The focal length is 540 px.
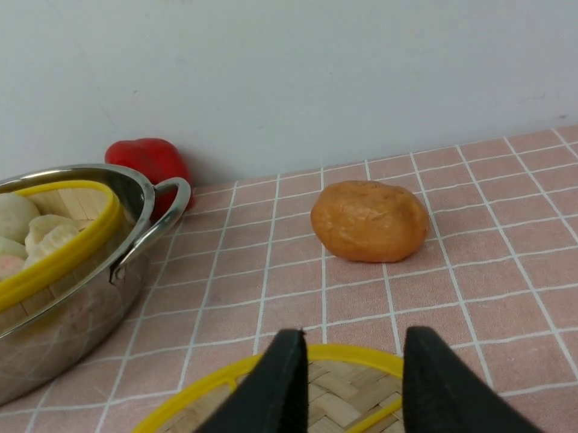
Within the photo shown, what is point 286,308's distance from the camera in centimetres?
36.5

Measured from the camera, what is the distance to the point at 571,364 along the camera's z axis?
0.890ft

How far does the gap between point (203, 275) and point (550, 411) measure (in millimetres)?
258

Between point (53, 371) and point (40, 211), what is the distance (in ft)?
0.565

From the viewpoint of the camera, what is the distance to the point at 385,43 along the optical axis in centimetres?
47.1

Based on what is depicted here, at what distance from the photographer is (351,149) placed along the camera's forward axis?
0.533 meters

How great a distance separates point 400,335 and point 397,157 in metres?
0.226

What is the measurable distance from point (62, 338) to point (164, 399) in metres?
0.071

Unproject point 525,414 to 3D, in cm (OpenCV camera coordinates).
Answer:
(11.3, 9.5, 25.5)

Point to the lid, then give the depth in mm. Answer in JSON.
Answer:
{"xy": [347, 385], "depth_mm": 287}

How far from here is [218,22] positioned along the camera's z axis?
475 mm

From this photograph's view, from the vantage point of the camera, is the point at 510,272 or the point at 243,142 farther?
the point at 243,142

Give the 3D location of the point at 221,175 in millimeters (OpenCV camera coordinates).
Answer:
(-69, -42, 563)

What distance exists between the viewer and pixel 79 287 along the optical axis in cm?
31.8

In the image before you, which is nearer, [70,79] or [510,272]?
[510,272]

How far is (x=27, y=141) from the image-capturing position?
560mm

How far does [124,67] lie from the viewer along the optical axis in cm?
50.6
